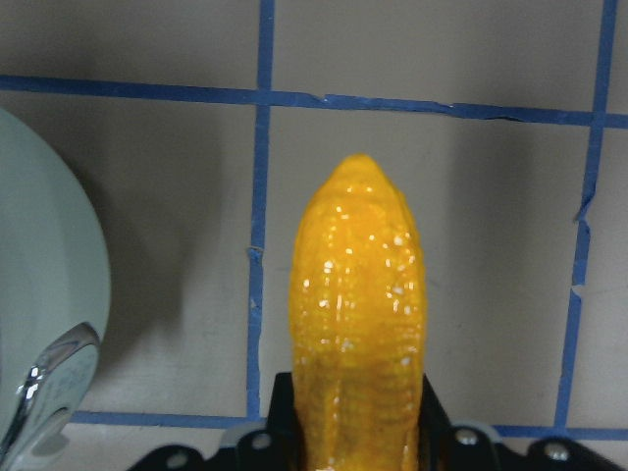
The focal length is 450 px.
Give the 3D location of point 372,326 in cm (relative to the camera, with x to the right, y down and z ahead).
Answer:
(1.5, 2.7, 12.9)

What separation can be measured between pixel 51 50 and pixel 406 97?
0.240 m

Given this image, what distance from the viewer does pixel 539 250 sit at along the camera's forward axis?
1.085 ft

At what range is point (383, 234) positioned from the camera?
0.134 metres

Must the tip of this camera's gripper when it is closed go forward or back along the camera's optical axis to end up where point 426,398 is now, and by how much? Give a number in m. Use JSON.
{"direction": "back", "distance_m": 0.024}

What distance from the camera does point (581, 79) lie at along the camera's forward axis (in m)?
0.315

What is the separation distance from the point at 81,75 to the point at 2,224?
0.141 meters

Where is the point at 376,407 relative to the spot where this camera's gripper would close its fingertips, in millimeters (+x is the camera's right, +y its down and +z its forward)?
(5, -11, -32)

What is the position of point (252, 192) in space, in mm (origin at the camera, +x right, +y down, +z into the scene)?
(-47, -28, 317)

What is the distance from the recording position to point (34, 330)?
217 mm

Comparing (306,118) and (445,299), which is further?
(445,299)

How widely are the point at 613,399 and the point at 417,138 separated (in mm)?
254

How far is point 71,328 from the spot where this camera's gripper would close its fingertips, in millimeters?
165

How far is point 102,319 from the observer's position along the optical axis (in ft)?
0.922

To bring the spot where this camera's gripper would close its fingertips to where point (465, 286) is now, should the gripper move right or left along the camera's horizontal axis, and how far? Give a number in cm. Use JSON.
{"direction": "right", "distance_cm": 9.6}

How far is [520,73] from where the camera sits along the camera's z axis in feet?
1.026

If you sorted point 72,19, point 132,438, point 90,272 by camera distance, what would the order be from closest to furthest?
point 90,272, point 72,19, point 132,438

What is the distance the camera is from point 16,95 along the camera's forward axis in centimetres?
30.2

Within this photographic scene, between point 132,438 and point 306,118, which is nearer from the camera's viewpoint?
point 306,118

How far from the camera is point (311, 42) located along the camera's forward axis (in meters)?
0.305

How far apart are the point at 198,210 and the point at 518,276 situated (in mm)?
236

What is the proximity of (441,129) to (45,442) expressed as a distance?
30.6 cm

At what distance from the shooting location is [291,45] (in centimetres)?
30.5

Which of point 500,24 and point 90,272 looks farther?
point 500,24

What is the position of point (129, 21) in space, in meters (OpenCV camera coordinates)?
(-0.126, -0.140, 0.299)

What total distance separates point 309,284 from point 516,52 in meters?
0.264

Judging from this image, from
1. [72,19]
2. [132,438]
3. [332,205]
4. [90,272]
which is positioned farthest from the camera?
[132,438]
